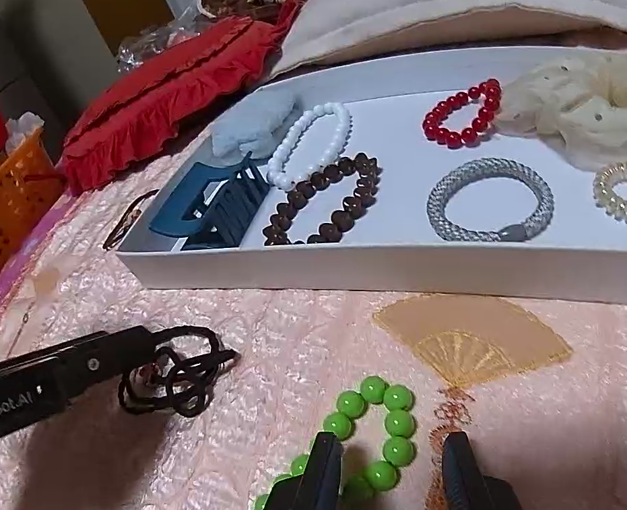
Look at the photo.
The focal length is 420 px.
Of the pair pixel (170,256) and pixel (198,92), the one farther out is pixel (198,92).
The distance between the lens and pixel (521,471) is 9.9 cm.
The distance of pixel (610,196) from pixel (126,400) is about 25.1 cm.
